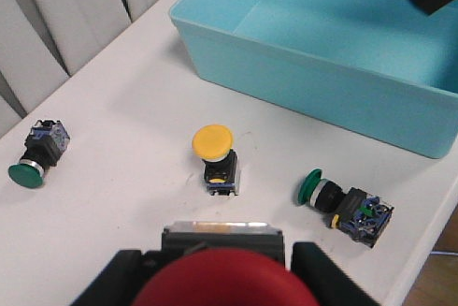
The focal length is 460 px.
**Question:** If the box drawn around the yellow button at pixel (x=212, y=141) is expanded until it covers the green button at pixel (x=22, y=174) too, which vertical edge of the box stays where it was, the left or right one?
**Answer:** right

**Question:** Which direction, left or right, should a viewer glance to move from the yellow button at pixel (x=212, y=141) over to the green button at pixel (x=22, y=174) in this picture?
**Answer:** left

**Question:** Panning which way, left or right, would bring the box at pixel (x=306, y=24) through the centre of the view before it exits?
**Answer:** right

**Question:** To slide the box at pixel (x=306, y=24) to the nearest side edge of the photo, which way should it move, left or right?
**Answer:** right

